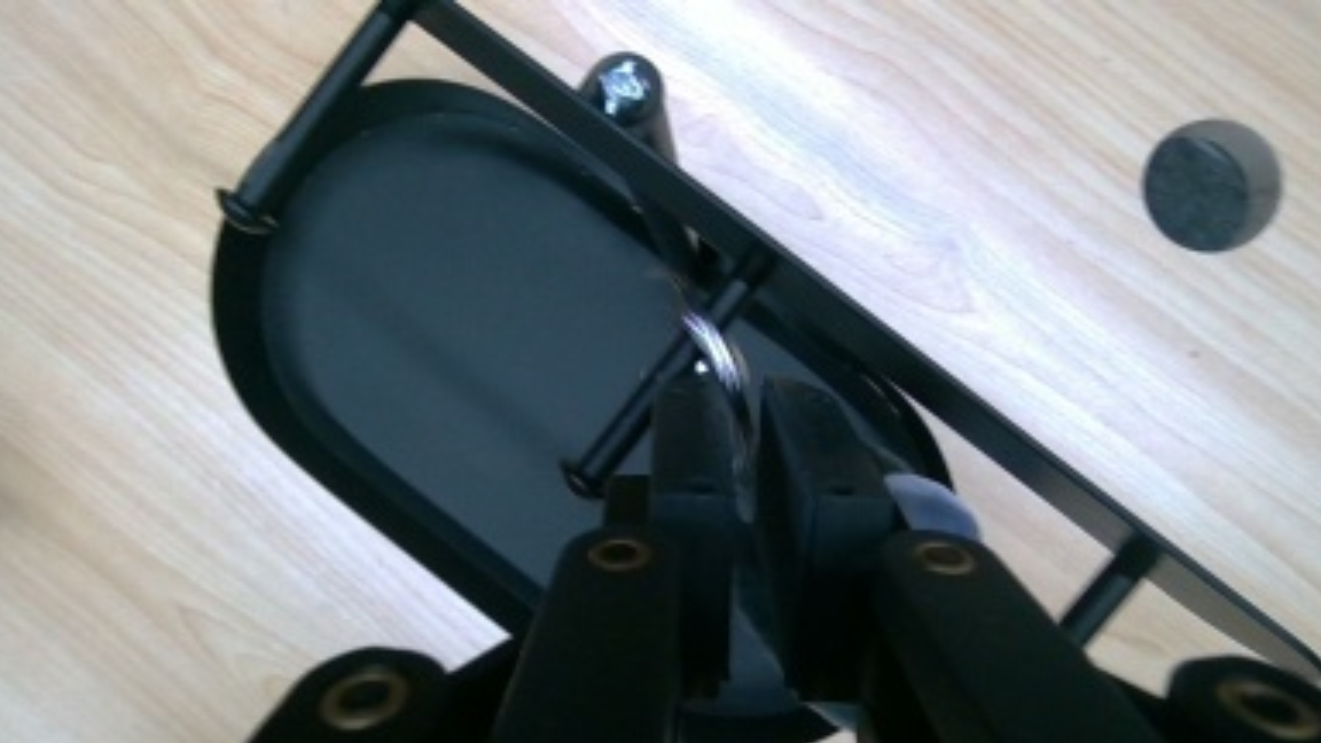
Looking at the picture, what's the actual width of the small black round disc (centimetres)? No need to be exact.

~5 centimetres

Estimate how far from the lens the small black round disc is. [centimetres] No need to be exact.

~28 centimetres

